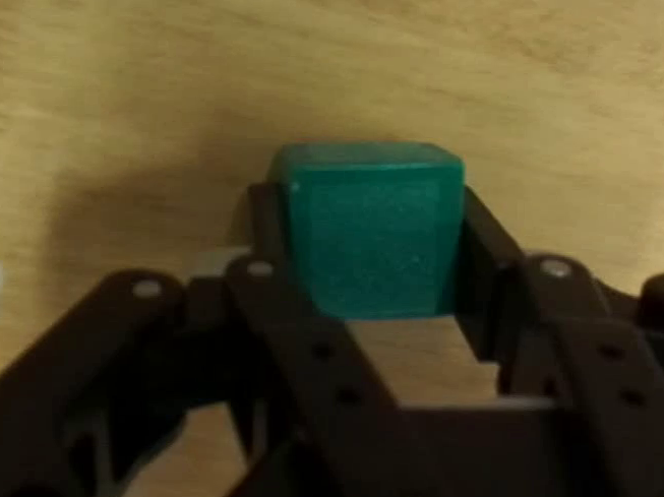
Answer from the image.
The green block located at (375, 240) is approximately 0.035m in width.
